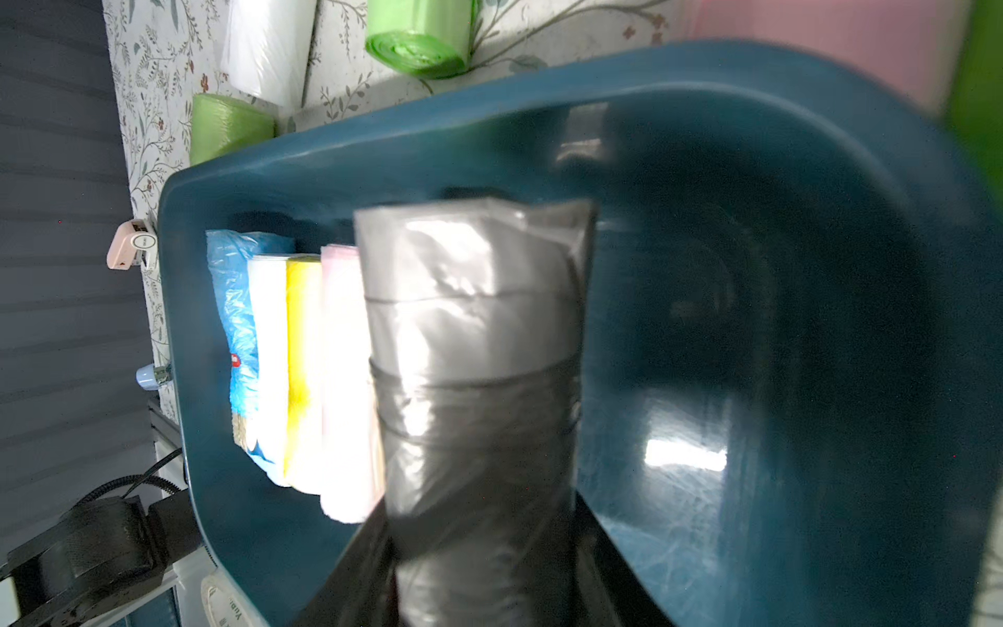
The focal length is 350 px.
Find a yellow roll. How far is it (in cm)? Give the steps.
Pixel: (304, 279)
Endpoints: (303, 491), (305, 255)
Span in the image = sqrt((305 - 303)^2 + (491 - 255)^2) = 236 px
True span ≈ 13.1 cm
Depth = focal length * true span / span in the image = 350 * 13.1 / 236 = 19.4 cm
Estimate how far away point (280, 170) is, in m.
0.153
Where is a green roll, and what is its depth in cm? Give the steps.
Pixel: (419, 31)
Endpoints: (366, 39), (470, 39)
Span in the image = 470 - 366 = 104 px
True span ≈ 4.4 cm
Depth = focal length * true span / span in the image = 350 * 4.4 / 104 = 14.8 cm
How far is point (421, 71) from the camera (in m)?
0.172
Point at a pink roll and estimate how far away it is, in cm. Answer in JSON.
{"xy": [350, 427], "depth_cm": 16.9}
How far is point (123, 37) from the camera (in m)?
0.437
